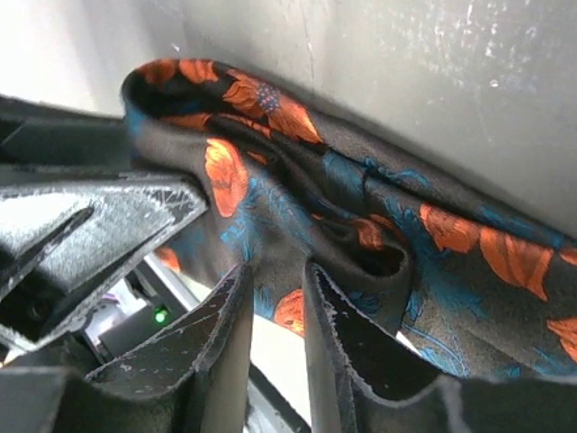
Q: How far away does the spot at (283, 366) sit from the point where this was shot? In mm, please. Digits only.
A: 299
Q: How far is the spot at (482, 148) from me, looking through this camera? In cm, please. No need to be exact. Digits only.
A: 10
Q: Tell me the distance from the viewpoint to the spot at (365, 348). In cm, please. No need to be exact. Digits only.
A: 9
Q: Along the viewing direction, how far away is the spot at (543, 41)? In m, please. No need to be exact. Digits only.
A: 0.08
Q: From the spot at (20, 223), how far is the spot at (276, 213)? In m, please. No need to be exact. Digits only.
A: 0.09
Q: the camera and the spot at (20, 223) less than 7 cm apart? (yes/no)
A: No
